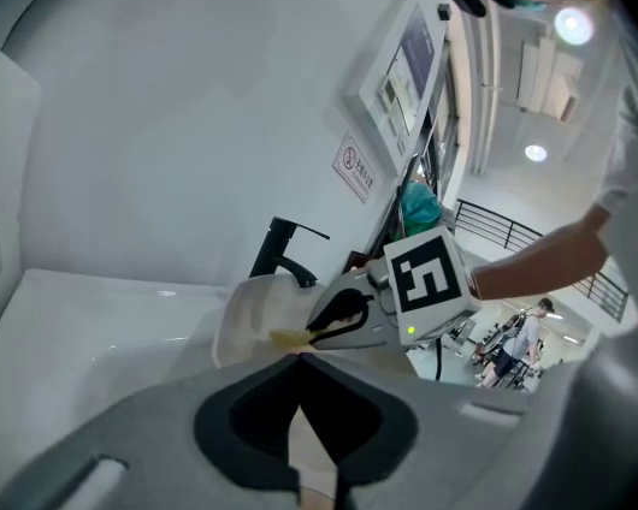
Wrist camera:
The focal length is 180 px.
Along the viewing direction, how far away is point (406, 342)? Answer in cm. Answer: 13.0 centimetres
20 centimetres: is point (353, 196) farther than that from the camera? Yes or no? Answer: yes
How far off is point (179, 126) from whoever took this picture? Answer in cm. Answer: 19.3 centimetres
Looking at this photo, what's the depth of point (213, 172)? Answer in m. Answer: 0.261 metres
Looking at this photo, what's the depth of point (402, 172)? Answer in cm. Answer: 72.3 centimetres
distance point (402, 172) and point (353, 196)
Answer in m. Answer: 0.318 metres
